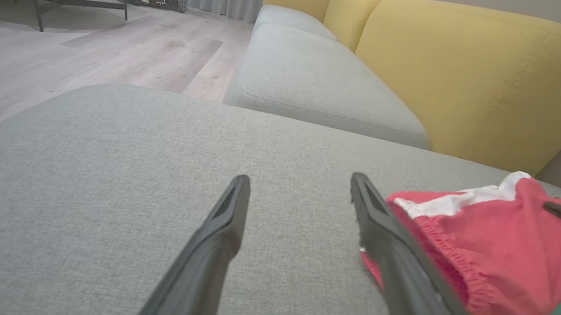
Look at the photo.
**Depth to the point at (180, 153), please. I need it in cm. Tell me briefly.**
The point at (180, 153) appears at a camera distance of 30 cm.

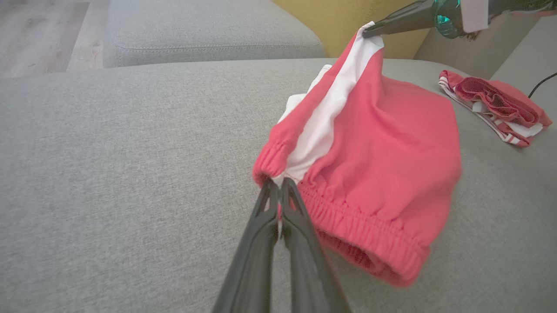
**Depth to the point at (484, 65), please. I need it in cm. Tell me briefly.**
The point at (484, 65) appears at a camera distance of 63 cm.

